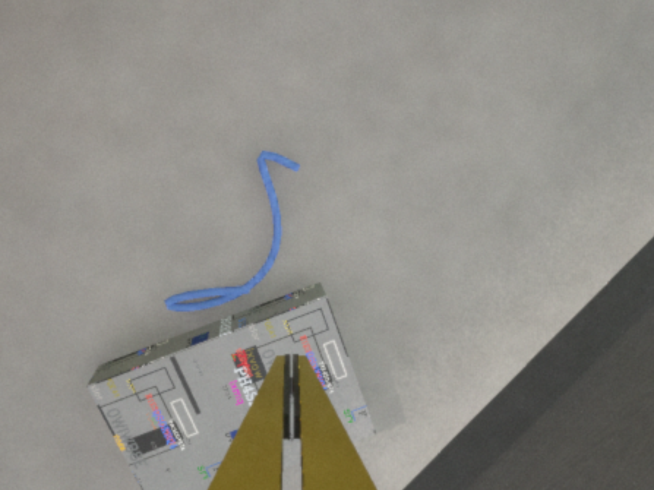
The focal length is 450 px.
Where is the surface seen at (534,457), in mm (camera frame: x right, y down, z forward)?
(314, 321, 737)

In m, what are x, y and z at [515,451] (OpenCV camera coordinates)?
(0.297, 0.325, 0.766)

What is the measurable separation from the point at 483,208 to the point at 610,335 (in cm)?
52.0

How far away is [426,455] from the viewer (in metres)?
0.46

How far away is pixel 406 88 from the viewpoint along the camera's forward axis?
35.7 centimetres

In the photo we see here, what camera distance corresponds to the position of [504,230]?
40.8cm

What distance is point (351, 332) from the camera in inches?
16.10

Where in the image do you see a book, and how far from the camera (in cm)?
[212,389], 36.6 cm

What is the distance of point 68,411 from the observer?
1.248 ft

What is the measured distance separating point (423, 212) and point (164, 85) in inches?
9.17

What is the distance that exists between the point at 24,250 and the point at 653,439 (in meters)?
0.76

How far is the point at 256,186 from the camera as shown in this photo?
0.36 m

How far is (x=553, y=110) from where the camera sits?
386mm

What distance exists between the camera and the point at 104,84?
1.032ft
